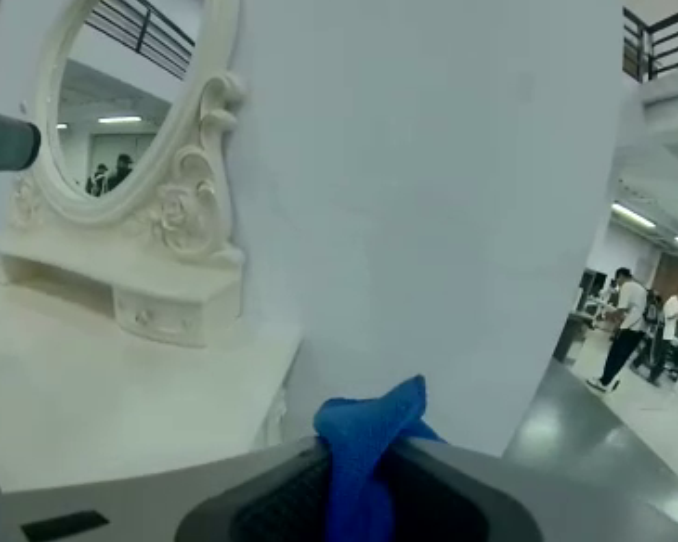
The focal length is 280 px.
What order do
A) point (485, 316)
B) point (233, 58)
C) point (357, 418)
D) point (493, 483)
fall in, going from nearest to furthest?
point (493, 483) → point (357, 418) → point (233, 58) → point (485, 316)

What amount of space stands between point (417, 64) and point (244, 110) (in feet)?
1.061

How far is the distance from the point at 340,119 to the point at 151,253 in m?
0.477

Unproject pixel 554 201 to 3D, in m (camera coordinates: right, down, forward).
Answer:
(0.448, -0.155, 0.491)

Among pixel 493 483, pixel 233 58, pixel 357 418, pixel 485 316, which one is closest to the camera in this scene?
pixel 493 483

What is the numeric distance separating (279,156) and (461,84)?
364 mm

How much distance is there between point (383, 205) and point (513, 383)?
53.7 cm

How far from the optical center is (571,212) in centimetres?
49.4

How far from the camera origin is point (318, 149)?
0.489 metres

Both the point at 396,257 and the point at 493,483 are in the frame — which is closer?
the point at 493,483

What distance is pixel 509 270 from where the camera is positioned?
0.527m

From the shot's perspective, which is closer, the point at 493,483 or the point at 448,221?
the point at 493,483

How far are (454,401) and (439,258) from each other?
35.9cm

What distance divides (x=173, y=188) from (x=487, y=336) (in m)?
0.728

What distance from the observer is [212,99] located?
17.69 inches

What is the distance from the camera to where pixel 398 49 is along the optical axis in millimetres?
441

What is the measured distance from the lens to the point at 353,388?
0.597m

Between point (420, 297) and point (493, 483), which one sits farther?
point (420, 297)

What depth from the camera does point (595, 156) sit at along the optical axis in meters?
0.464

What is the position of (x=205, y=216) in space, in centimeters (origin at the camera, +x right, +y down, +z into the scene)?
(-25.8, -10.8, 51.9)

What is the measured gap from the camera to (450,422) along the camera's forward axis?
0.616 metres

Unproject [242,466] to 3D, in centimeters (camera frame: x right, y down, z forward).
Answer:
(-2.9, 5.7, 6.9)

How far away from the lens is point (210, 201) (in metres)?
0.511
